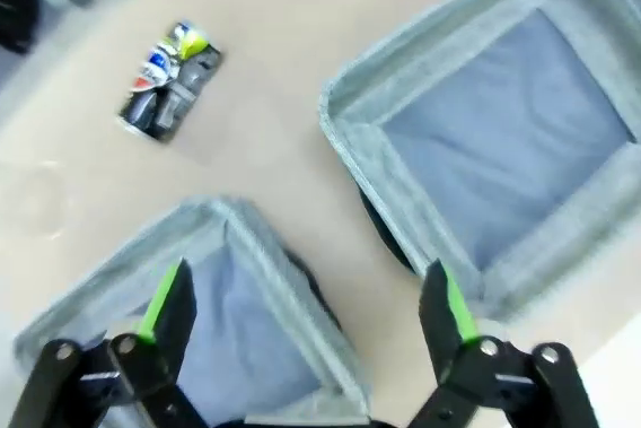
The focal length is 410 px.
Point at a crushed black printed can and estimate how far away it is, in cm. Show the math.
Location: (170, 77)
Endpoints: (138, 130), (201, 33)
Size in the image = √((201 − 138)² + (130 − 33)²) = 116 px
Actual size ≈ 10.2 cm
Distance from the camera = focal length × actual size ÷ size in the image = 410 × 10.2 ÷ 116 = 36.1 cm
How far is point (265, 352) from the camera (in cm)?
34.6
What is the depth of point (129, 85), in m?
0.41
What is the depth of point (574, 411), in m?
0.06
